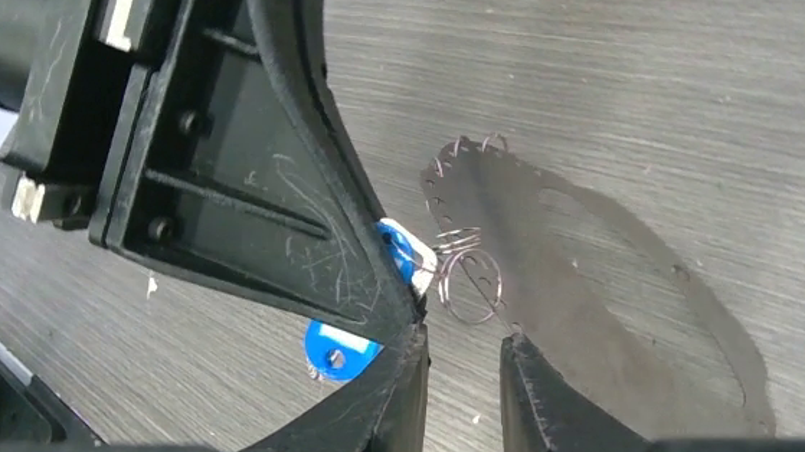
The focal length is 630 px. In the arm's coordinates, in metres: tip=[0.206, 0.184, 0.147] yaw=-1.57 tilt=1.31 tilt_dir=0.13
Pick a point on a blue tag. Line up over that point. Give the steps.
Blue tag: pixel (337, 347)
Going straight down, the gripper lands at: (607, 429)
Offset right in the picture ≈ -0.046 m
Offset up in the picture ≈ 0.008 m
Picture right, in the arm's axes = (cos(yaw), sin(yaw)) = (cos(-1.57), sin(-1.57)) = (0.001, -1.000)
Picture up, in the arm's axes = (-sin(yaw), cos(yaw)) = (1.000, 0.001)
Move = offset right × picture right + offset up × picture up = -0.046 × (0.001, -1.000) + 0.008 × (1.000, 0.001) = (0.008, 0.046) m
New position = tip + move = (0.206, 0.184) + (0.008, 0.046) = (0.214, 0.230) m
Distance to move = √(0.008² + 0.046²) = 0.047 m
Lined up before the move (within 0.02 m)? 0.047 ≥ 0.02, so no
